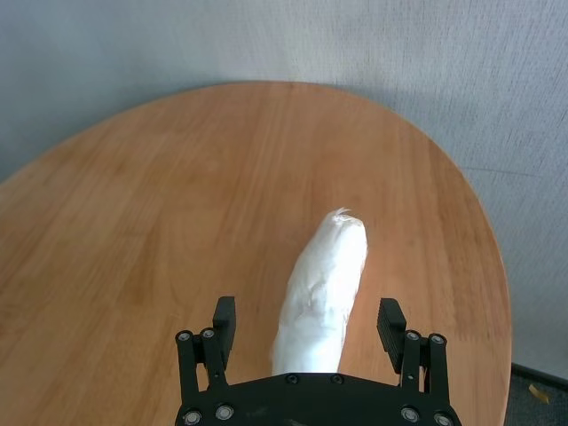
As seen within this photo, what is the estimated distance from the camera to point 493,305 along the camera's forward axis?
0.236 metres

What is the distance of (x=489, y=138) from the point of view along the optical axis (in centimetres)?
42.9

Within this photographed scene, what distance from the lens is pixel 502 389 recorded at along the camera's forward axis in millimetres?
205

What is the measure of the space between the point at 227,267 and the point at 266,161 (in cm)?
13.6

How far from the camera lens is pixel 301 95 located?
45.8cm

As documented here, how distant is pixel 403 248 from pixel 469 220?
0.196 feet

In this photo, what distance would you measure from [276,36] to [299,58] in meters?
0.039

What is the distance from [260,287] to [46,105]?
0.815m

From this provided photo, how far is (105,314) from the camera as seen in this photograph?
297 millimetres

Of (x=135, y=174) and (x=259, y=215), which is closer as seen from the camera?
(x=259, y=215)

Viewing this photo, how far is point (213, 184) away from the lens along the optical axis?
14.93 inches

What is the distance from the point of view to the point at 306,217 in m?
0.321

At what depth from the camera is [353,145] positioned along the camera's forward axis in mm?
372

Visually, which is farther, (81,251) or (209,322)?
(81,251)

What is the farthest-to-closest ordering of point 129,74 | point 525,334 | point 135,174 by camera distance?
1. point 525,334
2. point 129,74
3. point 135,174

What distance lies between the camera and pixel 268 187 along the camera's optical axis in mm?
358

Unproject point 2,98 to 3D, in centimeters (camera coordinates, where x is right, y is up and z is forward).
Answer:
(-70.8, 29.4, 87.1)

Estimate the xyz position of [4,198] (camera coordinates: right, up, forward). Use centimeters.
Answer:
(-35.8, 2.1, 44.4)

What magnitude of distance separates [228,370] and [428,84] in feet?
1.228

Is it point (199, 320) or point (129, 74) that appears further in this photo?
point (129, 74)

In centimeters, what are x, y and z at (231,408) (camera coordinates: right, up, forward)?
(-1.6, -5.8, 10.4)

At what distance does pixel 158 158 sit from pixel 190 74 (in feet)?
0.641

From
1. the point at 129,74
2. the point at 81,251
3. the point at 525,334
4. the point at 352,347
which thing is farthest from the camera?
the point at 525,334
